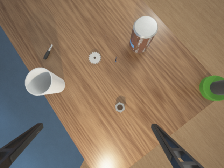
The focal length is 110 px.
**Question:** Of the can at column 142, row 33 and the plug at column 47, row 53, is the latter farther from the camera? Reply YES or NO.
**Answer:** YES.

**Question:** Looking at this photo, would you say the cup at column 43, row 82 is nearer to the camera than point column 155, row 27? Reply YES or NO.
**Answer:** NO.

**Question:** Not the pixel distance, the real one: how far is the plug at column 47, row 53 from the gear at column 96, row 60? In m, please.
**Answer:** Roughly 0.198 m.

